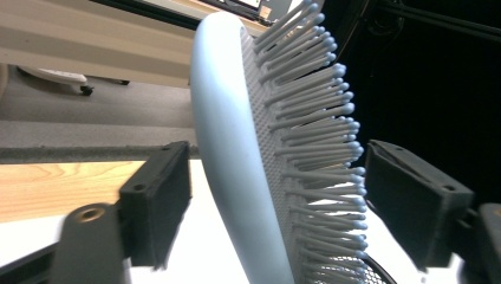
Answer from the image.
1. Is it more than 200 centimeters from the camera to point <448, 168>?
no
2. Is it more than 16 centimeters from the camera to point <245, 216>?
no
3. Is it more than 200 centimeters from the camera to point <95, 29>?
no
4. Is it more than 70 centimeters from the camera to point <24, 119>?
yes
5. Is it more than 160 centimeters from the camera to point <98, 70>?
no
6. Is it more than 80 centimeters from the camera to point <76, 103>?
yes
